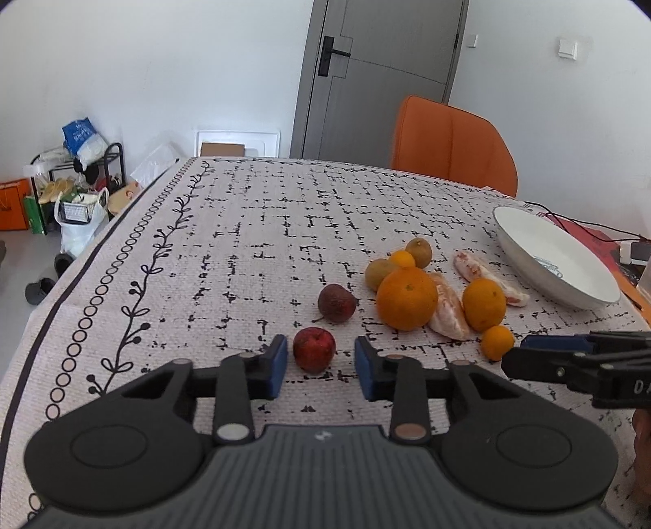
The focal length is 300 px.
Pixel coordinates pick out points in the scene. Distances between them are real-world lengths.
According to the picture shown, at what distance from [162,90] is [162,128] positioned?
227 millimetres

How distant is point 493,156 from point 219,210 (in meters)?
0.866

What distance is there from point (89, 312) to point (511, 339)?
0.937ft

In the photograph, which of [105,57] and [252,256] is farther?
[105,57]

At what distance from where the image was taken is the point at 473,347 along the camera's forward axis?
0.192 metres

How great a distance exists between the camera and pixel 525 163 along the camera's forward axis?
1.020 metres

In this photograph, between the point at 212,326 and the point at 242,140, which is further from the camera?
the point at 242,140

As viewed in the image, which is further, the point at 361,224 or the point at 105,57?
the point at 105,57

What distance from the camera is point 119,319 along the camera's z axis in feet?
0.523

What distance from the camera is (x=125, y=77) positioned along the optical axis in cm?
114.1

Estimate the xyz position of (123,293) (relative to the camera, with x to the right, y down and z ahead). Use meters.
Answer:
(-0.137, 0.015, 0.176)

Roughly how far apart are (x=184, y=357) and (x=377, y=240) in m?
0.198

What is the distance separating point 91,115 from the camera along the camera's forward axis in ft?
3.936

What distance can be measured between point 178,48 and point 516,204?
1.670 m

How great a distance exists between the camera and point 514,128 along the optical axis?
41.31 inches

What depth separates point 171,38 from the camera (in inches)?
42.68

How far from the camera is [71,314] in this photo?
14.9 centimetres

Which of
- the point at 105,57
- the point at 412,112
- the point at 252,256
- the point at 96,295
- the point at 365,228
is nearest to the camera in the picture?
the point at 96,295

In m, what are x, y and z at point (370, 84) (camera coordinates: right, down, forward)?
(0.259, -1.028, 1.429)

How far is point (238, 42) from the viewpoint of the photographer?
119.2 cm

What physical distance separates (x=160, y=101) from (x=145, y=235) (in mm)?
1559

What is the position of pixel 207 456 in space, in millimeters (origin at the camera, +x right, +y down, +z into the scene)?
(-24, 38, 50)

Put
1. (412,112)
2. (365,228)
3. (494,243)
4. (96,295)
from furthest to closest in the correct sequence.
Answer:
1. (412,112)
2. (494,243)
3. (365,228)
4. (96,295)
